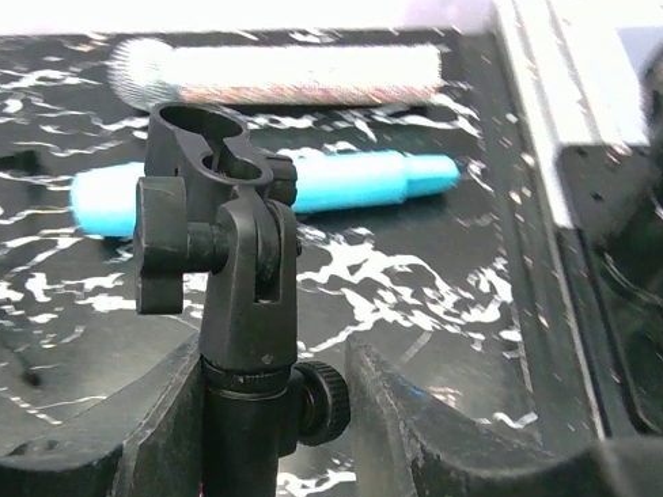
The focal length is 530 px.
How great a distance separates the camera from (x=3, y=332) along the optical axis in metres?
0.293

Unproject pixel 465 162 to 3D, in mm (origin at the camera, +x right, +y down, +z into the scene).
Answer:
(92, -59, 381)

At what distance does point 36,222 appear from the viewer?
1.125ft

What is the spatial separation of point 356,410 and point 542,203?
0.317 m

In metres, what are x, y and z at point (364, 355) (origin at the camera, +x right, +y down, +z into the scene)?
(0.007, 0.024, 0.120)

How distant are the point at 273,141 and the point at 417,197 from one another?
11.2 centimetres

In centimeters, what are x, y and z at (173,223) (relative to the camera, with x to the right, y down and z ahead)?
(-3.2, -0.5, 10.6)

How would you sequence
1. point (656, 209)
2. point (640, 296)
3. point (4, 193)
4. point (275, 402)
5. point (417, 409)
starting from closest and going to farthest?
1. point (417, 409)
2. point (275, 402)
3. point (656, 209)
4. point (640, 296)
5. point (4, 193)

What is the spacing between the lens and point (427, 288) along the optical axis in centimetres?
31.9

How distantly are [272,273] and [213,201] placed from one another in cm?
2.2

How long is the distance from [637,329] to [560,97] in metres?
0.201

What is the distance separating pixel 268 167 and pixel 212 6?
403 mm

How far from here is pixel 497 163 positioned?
0.387 m

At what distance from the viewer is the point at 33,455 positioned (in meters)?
0.031

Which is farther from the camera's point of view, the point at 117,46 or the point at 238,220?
the point at 117,46

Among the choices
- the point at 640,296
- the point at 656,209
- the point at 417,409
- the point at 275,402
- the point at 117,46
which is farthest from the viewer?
the point at 117,46

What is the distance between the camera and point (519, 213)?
14.24 inches

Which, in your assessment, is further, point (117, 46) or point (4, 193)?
point (117, 46)

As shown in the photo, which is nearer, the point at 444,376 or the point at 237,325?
the point at 237,325

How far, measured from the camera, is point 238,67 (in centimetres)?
38.5

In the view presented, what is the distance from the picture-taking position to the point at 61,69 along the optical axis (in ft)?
1.444

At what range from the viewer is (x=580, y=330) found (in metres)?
0.309

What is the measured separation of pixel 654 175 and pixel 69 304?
0.309 meters
